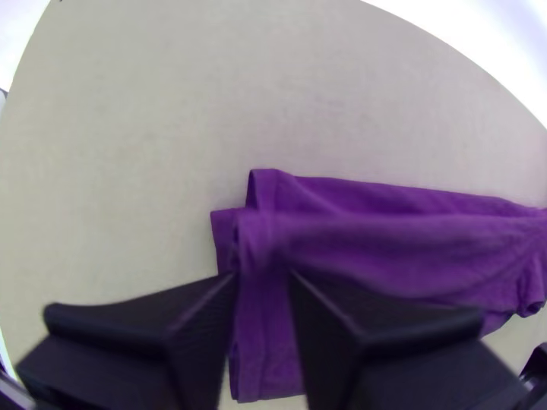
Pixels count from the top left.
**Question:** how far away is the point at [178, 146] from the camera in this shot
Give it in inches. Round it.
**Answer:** It's about 7in away.

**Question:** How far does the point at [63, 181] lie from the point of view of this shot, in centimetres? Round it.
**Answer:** About 16cm from the camera.

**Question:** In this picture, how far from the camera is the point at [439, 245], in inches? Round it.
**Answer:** It's about 8in away.

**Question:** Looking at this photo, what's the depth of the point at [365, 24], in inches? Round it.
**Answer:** Depth: 8in.

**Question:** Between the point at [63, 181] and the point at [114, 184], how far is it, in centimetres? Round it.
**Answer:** Straight line: 5cm.

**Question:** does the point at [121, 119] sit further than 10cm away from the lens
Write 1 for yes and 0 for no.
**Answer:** 1

